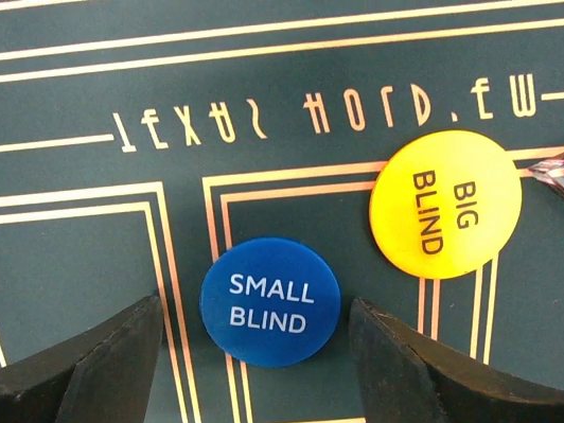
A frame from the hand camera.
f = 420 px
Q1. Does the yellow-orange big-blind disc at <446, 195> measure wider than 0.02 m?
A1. yes

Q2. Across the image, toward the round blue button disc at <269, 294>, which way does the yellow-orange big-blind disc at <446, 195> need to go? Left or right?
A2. left

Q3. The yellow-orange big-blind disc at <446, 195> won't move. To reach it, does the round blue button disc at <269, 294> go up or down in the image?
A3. up

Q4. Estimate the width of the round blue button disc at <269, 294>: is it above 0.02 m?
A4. yes

